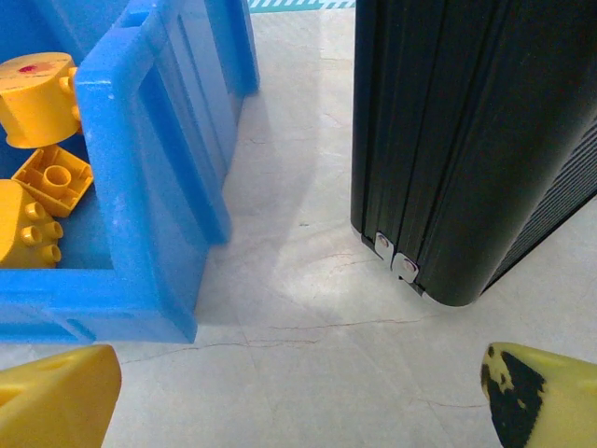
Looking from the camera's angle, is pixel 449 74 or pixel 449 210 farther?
pixel 449 210

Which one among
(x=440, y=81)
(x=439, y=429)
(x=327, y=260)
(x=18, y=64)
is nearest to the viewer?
(x=440, y=81)

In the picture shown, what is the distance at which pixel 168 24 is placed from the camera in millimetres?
118

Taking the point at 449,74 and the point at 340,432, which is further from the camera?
the point at 340,432

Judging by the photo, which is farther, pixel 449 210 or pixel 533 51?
pixel 449 210

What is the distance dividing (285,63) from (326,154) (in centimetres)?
11.6

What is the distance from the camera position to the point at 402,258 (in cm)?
14.5

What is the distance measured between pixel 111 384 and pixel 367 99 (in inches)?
4.23

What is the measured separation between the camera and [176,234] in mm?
146

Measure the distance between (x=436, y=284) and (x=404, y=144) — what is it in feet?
0.184

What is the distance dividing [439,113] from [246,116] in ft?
0.620

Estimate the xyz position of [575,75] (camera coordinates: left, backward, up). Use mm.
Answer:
(-51, -66, 27)

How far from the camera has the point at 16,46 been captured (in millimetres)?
225

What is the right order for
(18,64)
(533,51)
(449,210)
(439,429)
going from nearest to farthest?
(533,51) < (449,210) < (439,429) < (18,64)

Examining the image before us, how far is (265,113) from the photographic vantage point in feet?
0.855

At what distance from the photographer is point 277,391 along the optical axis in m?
0.148

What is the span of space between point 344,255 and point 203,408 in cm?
9.3

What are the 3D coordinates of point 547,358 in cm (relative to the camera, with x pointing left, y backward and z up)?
(-5.5, -7.9, -2.9)

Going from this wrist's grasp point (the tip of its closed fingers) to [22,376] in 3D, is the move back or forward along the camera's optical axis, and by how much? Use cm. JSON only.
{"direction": "back", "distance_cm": 1.9}

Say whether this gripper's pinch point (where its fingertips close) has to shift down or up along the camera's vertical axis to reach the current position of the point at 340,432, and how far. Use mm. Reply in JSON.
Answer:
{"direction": "down", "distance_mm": 43}

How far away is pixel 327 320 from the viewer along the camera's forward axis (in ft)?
0.537

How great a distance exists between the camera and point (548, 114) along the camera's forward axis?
2.87 inches

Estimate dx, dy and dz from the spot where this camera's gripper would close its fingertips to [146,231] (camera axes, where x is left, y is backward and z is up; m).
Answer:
(0.044, -0.012, 0.033)

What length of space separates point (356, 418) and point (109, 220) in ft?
0.369

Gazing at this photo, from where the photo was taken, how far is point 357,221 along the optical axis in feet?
0.531

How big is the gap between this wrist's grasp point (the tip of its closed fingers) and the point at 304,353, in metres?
0.066

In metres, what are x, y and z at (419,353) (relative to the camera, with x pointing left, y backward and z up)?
(-0.052, -0.151, -0.053)
